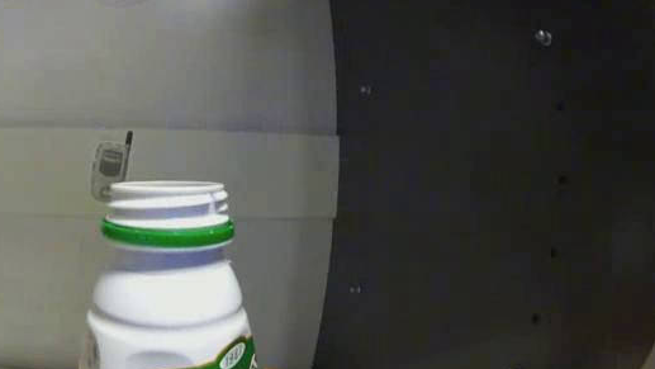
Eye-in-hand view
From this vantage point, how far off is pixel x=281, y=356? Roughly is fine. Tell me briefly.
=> Maybe 332 mm.
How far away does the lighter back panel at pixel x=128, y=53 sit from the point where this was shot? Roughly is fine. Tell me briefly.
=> Its depth is about 265 mm.
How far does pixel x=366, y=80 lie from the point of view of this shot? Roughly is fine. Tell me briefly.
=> It's roughly 277 mm from the lens.
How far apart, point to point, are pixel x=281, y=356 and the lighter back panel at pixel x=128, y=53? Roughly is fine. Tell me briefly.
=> roughly 317 mm
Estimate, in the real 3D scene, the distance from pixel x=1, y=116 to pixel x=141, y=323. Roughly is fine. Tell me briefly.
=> Somewhere around 247 mm.
